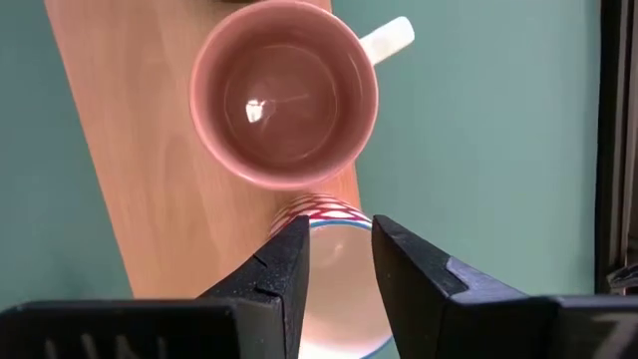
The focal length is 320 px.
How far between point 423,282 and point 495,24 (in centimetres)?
32.3

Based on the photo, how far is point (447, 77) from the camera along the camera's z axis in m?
0.307

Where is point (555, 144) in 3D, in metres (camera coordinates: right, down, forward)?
(0.242, -0.036, 0.329)

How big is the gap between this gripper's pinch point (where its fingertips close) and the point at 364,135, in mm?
74

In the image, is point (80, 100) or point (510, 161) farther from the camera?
point (510, 161)

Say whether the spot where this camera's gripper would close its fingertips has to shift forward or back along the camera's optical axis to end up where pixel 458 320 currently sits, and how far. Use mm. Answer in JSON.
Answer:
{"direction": "back", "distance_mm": 52}

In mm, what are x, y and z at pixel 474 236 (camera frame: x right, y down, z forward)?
(160, 60, 333)

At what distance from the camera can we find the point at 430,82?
305 mm

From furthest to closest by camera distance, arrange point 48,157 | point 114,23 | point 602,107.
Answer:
1. point 602,107
2. point 48,157
3. point 114,23

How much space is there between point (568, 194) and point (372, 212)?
214 mm

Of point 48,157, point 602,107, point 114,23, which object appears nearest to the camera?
point 114,23

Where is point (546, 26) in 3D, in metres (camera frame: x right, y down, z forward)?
(0.220, -0.148, 0.310)

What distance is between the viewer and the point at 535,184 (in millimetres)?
334

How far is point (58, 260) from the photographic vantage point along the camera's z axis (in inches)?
11.36

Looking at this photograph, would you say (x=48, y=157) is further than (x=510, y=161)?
No

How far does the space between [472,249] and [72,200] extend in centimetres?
38.4

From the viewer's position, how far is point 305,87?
0.788ft

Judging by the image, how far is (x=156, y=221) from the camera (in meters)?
0.252

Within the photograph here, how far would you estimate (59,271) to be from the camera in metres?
0.290

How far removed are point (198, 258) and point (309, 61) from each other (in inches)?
6.92

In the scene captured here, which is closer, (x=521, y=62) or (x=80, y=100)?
(x=80, y=100)

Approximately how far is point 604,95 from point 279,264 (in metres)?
0.401

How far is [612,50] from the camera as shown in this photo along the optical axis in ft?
1.020

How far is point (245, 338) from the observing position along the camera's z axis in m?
0.036

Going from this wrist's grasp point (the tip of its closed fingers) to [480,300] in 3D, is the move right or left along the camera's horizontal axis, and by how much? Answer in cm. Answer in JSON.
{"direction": "right", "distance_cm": 1.8}

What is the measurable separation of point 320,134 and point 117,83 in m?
0.152

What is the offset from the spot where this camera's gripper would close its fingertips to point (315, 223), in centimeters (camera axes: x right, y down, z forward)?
(-1.3, 0.3, 4.6)
